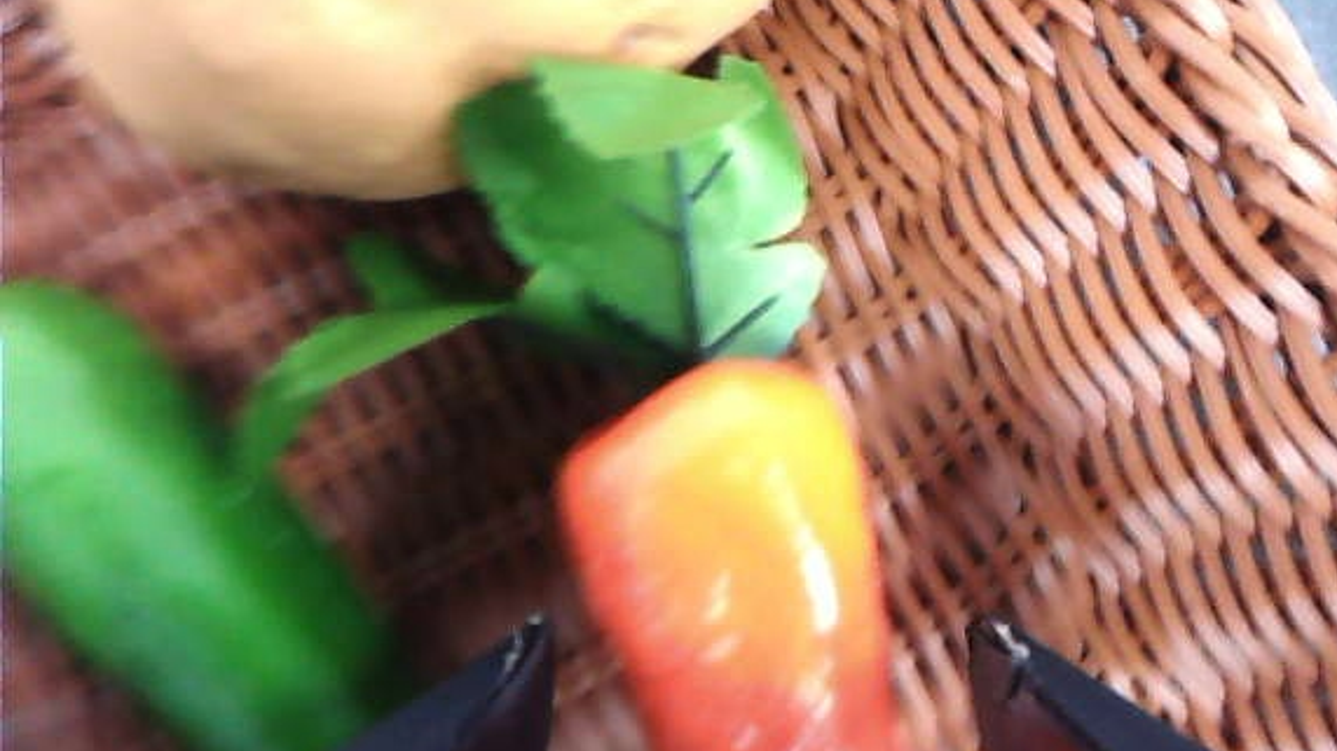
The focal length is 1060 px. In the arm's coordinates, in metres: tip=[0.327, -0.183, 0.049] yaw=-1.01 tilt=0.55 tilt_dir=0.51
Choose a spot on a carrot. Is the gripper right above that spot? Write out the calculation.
Carrot: pixel (752, 670)
Spot straight below the gripper: (766, 653)
Gap right in the image ≈ -0.002 m
Gap up in the image ≈ -0.001 m
Image right, in the arm's axes = (cos(yaw), sin(yaw)) = (cos(-1.01), sin(-1.01)) = (0.532, -0.847)
Image up, in the arm's axes = (-sin(yaw), cos(yaw)) = (0.847, 0.532)
Move = gap right · image right + gap up · image up = -0.002 · (0.532, -0.847) + (-0.001) · (0.847, 0.532) = (-0.002, 0.001) m
New position = tip + move = (0.327, -0.183) + (-0.002, 0.001) = (0.325, -0.182) m
Length of the move = √((-0.002)² + 0.001²) = 0.002 m
Lined up (within 0.02 m)? 0.002 < 0.02, so yes
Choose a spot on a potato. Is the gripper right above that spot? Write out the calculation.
Potato: pixel (401, 17)
Spot straight below the gripper: (766, 653)
Gap right in the image ≈ -0.041 m
Gap up in the image ≈ 0.070 m
Image right, in the arm's axes = (cos(yaw), sin(yaw)) = (cos(-1.01), sin(-1.01)) = (0.532, -0.847)
Image up, in the arm's axes = (-sin(yaw), cos(yaw)) = (0.847, 0.532)
Move = gap right · image right + gap up · image up = -0.041 · (0.532, -0.847) + 0.070 · (0.847, 0.532) = (0.037, 0.072) m
New position = tip + move = (0.327, -0.183) + (0.037, 0.072) = (0.364, -0.111) m
Length of the move = √(0.037² + 0.072²) = 0.081 m
Lined up (within 0.02 m)? 0.081 ≥ 0.02, so no
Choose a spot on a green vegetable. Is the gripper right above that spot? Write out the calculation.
Green vegetable: pixel (141, 506)
Spot straight below the gripper: (766, 653)
Gap right in the image ≈ -0.075 m
Gap up in the image ≈ 0.019 m
Image right, in the arm's axes = (cos(yaw), sin(yaw)) = (cos(-1.01), sin(-1.01)) = (0.532, -0.847)
Image up, in the arm's axes = (-sin(yaw), cos(yaw)) = (0.847, 0.532)
Move = gap right · image right + gap up · image up = -0.075 · (0.532, -0.847) + 0.019 · (0.847, 0.532) = (-0.024, 0.074) m
New position = tip + move = (0.327, -0.183) + (-0.024, 0.074) = (0.303, -0.109) m
Length of the move = √((-0.024)² + 0.074²) = 0.078 m
Lined up (within 0.02 m)? 0.078 ≥ 0.02, so no
